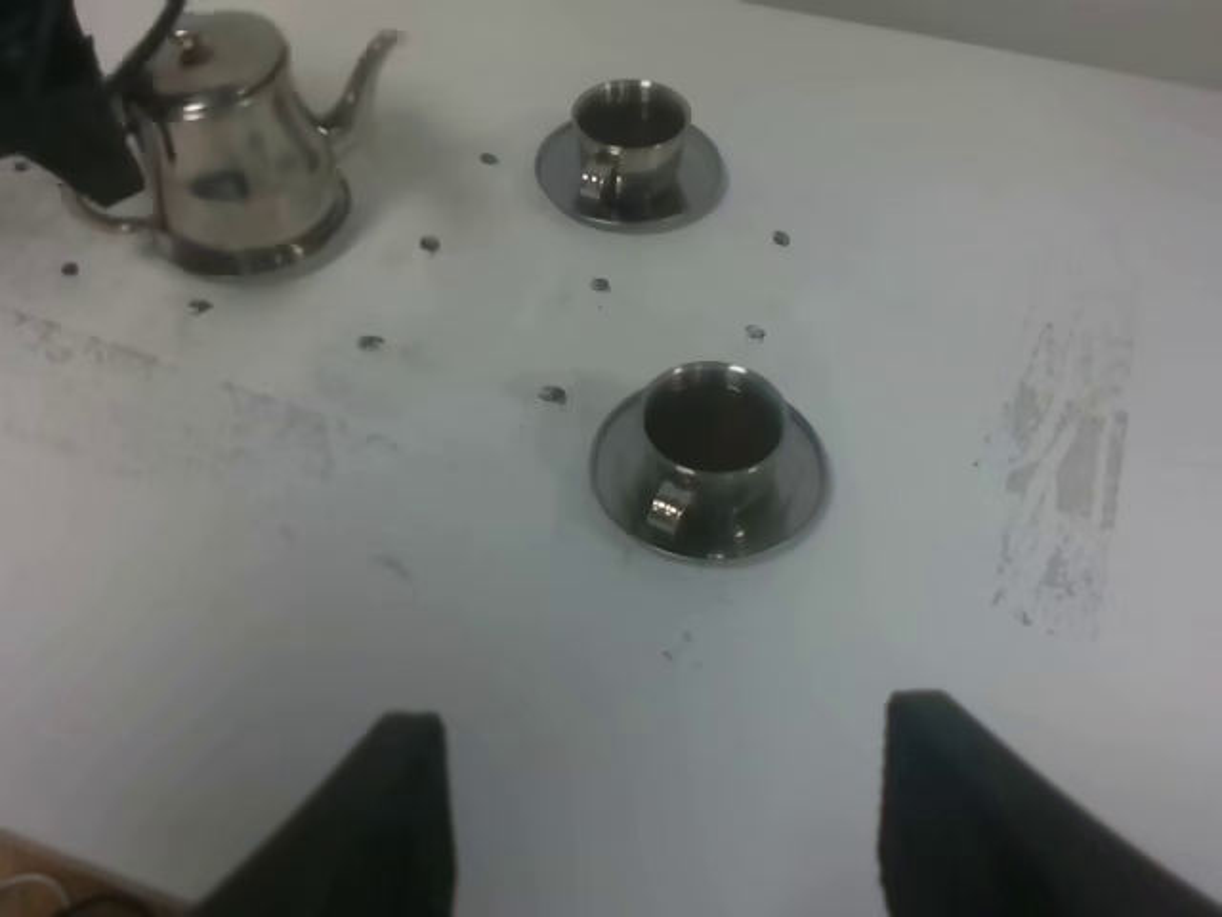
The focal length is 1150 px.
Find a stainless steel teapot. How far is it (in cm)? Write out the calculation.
Pixel: (249, 190)
Endpoints: (125, 99), (335, 164)
Size in the image = √((335 - 125)² + (164 - 99)²) = 220 px
Actual size ≈ 10.1 cm
Distance = focal length · actual size / size in the image = 1150 · 10.1 / 220 = 52.8 cm
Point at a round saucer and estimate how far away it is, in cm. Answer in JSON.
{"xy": [558, 163], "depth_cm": 59.2}
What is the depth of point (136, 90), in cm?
46.9
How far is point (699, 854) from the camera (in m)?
0.365
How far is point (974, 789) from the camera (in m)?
0.093
